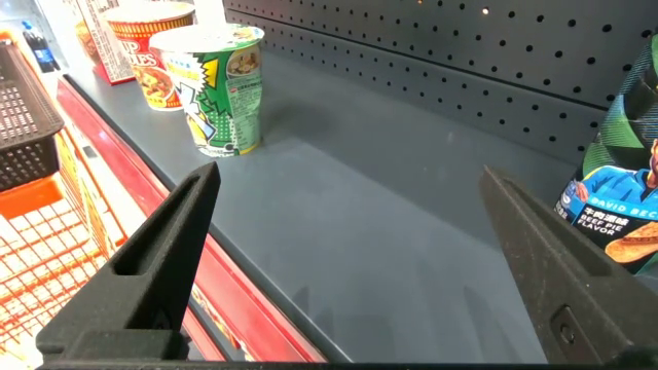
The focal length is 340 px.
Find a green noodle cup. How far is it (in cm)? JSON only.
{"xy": [209, 56], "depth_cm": 26.4}
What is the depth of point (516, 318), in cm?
19.9
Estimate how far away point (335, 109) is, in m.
0.412
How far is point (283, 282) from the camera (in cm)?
22.1
